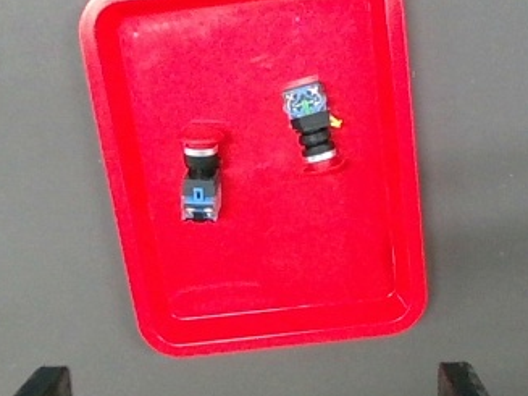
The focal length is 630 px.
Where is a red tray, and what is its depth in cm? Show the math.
Position in the image: (312, 257)
Opposite edges: (109, 179), (413, 139)
Apparent span = sqrt((413 - 109)^2 + (179 - 139)^2) = 307 px
Real span: about 26.5 cm
Depth = focal length * real span / apparent span = 630 * 26.5 / 307 = 54.4 cm
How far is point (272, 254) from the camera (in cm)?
58.3
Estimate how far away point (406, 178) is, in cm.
54.4
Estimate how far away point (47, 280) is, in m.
0.59
